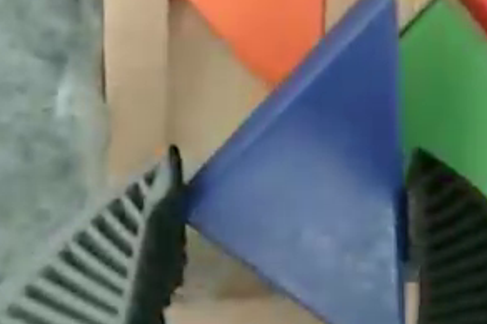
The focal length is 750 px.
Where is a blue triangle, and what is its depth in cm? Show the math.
Pixel: (297, 196)
Endpoints: (192, 179), (402, 177)
Size in the image = sqrt((402 - 192)^2 + (179 - 177)^2) = 210 px
Real size ≈ 3.3 cm
Distance = focal length * real size / size in the image = 750 * 3.3 / 210 = 11.8 cm
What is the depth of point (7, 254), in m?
0.125
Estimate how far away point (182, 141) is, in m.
0.126
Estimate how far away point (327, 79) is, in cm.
11.2
